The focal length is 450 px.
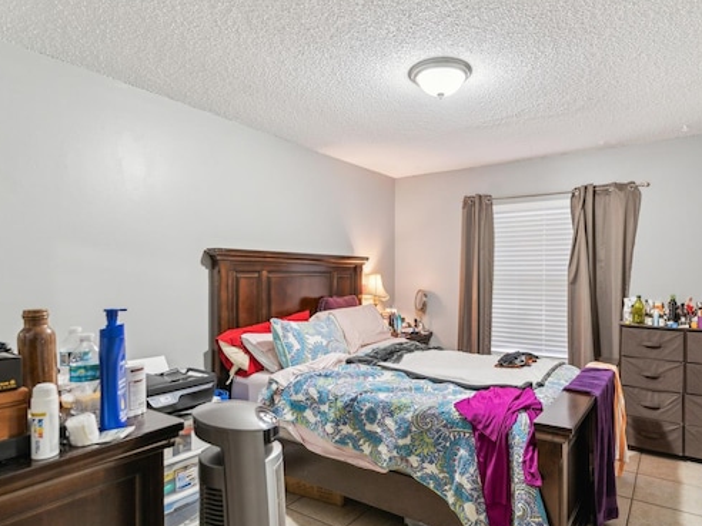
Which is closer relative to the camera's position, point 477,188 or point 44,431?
point 44,431

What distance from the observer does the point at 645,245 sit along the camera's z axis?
3.82m

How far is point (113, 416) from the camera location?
1.18 meters

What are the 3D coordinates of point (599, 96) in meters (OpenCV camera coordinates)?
(1.65, -1.10, 2.88)

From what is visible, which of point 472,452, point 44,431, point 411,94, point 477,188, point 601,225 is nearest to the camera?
point 44,431

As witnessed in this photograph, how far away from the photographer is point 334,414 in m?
2.44

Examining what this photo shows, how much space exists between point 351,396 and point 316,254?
78.0 inches

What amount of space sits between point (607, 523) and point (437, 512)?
3.57 feet

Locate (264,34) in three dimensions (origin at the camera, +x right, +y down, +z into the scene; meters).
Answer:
(-0.42, -1.12, 2.27)

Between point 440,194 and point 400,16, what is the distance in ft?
10.2

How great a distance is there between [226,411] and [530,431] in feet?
4.23

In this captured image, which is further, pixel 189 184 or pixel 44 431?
pixel 189 184

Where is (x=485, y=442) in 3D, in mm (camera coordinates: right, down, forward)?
(604, 803, 1929)

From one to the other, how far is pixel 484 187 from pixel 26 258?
13.0ft

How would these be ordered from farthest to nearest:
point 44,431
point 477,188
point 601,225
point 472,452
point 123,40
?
1. point 477,188
2. point 601,225
3. point 123,40
4. point 472,452
5. point 44,431

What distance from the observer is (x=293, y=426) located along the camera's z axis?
2631mm

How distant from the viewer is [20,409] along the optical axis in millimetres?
1056

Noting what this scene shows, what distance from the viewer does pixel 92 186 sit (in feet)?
8.95

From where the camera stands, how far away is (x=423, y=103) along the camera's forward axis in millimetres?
3090

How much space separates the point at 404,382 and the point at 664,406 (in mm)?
2242

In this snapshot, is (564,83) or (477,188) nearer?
(564,83)

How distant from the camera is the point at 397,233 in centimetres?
537

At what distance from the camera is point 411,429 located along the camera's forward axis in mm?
2169
